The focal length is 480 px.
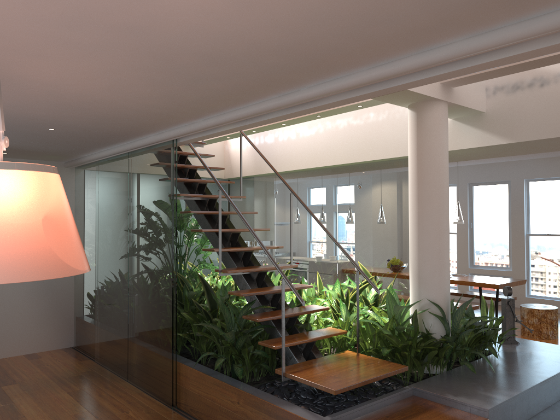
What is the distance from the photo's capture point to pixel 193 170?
17.1ft

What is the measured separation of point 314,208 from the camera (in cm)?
635

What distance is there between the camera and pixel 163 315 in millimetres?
4240

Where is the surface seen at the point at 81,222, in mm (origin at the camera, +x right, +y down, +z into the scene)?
(-2466, 159, 6016)

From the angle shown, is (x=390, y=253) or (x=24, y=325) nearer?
(x=390, y=253)

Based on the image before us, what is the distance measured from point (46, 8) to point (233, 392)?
9.10ft

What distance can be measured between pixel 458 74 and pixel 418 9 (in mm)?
625

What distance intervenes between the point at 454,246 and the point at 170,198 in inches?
289

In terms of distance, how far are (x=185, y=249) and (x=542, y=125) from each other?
16.6ft

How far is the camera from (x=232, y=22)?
1862 millimetres

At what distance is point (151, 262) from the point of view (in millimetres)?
4425

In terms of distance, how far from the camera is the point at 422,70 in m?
2.35

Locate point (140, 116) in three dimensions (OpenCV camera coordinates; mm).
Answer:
(-1004, -676, 3497)

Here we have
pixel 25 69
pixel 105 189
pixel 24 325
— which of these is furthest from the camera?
pixel 24 325

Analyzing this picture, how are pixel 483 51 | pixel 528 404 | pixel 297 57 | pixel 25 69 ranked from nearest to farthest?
pixel 483 51, pixel 297 57, pixel 25 69, pixel 528 404

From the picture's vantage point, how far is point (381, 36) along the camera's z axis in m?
2.00

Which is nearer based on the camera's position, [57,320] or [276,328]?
[276,328]

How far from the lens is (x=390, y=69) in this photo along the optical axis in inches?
90.3

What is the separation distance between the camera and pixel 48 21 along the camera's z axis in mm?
1845

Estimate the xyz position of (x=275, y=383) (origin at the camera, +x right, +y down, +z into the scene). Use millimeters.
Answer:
(-31, 1321, 3701)

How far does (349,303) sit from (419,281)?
2.61 ft

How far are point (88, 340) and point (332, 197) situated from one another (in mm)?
3415

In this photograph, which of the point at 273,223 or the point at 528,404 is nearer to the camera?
the point at 528,404
